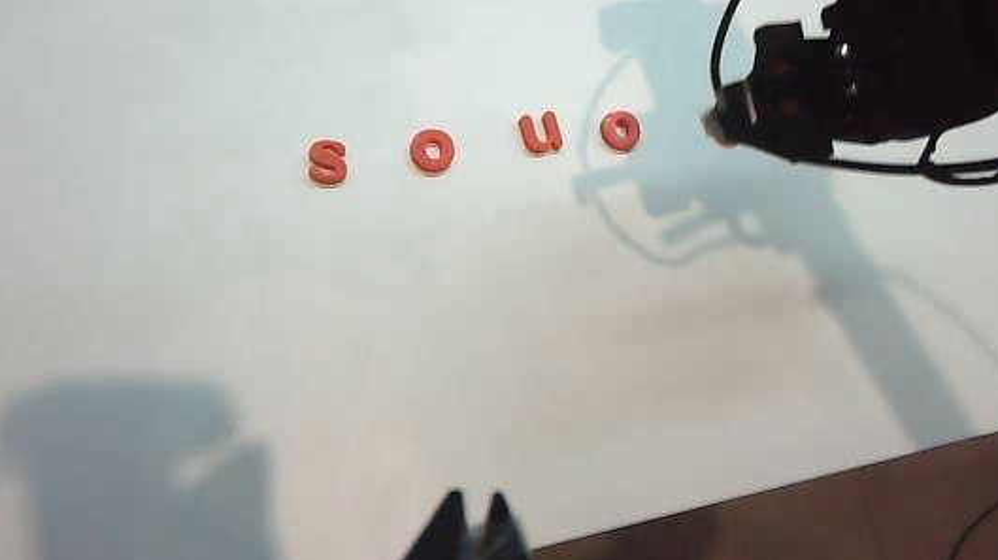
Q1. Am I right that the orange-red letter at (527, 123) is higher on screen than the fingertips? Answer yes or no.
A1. Yes.

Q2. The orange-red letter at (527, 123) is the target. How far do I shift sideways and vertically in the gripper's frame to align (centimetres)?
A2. Left by 1.2 cm, then down by 13.4 cm.

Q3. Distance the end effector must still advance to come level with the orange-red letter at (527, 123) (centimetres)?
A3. 39.1 cm.

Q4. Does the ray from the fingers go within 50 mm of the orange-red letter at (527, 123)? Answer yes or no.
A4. no

